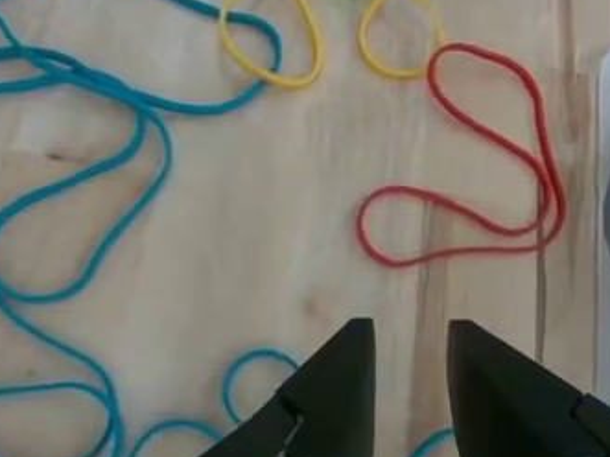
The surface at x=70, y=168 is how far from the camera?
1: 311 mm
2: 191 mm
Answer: 2
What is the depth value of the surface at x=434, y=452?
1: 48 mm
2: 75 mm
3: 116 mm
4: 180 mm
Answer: 4
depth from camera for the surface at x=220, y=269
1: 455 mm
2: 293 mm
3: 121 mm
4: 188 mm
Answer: 4
